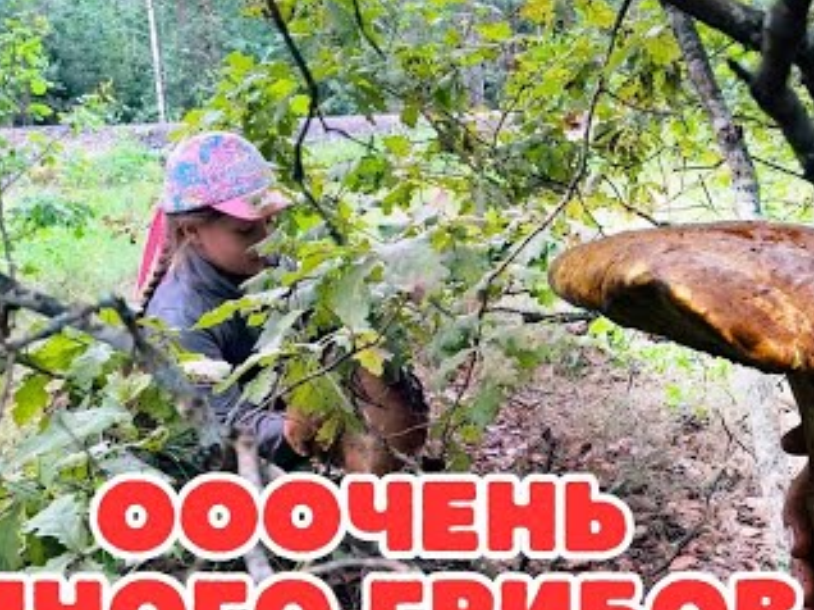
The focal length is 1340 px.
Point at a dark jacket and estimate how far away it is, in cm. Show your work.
Pixel: (218, 344)
Endpoints: (177, 260), (285, 467)
Apparent size = √((285 − 177)² + (467 − 260)²) = 233 px
Real size ≈ 38.6 cm
Distance from the camera = focal length × real size ÷ apparent size = 1340 × 38.6 ÷ 233 = 222.0 cm
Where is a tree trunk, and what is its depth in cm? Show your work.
Pixel: (746, 208)
Endpoints: (684, 14), (782, 562)
Apparent size = √((782 − 684)² + (562 − 14)²) = 557 px
Real size ≈ 88.0 cm
Distance from the camera = focal length × real size ÷ apparent size = 1340 × 88.0 ÷ 557 = 211.7 cm
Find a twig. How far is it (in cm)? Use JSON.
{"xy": [543, 221], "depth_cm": 180.5}
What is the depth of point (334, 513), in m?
1.541
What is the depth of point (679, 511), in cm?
238.9
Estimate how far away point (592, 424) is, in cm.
264.1
